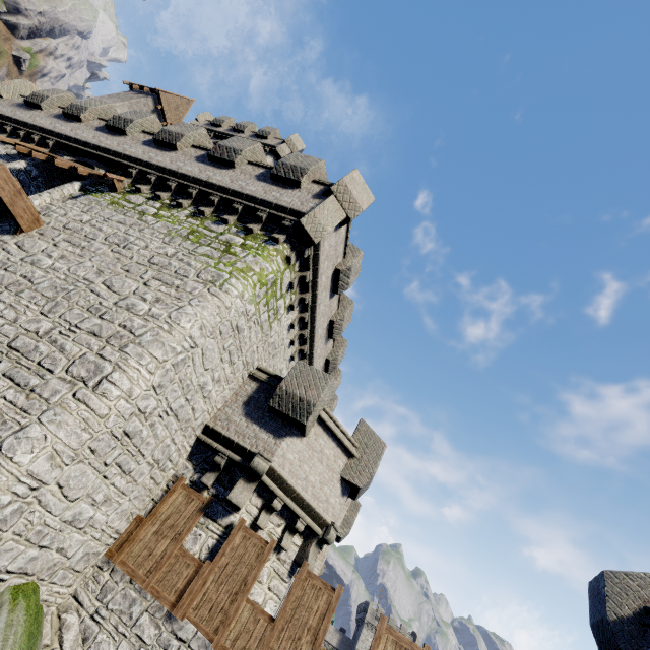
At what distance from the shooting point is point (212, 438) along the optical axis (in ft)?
31.3

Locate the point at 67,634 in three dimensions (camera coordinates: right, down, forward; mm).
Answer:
(-5350, 6427, 6754)

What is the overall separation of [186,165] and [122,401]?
32.8 ft

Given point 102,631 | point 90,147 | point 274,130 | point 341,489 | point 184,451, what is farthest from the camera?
point 274,130

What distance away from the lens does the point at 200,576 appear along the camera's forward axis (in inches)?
297

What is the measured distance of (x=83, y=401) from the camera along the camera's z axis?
20.1ft

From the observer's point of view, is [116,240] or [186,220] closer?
[116,240]

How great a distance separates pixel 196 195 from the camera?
457 inches

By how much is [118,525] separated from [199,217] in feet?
29.6

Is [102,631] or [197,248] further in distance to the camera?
[197,248]

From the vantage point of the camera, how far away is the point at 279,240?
33.0 feet

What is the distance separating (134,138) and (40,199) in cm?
551

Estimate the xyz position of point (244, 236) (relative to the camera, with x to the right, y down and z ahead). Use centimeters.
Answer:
(-256, -282, 1031)

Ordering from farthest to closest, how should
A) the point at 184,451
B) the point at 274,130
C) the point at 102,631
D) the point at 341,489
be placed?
1. the point at 274,130
2. the point at 341,489
3. the point at 184,451
4. the point at 102,631

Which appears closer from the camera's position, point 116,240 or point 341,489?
point 116,240

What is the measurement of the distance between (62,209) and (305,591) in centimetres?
1331

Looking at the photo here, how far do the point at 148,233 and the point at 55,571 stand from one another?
859 centimetres

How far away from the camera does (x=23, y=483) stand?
211 inches

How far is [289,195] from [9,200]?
26.2 feet

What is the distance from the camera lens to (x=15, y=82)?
17.6 metres

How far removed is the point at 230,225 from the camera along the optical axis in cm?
1068

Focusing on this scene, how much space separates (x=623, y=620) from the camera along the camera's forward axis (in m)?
8.84

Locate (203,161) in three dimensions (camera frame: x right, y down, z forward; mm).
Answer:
(-4855, -6520, 13000)
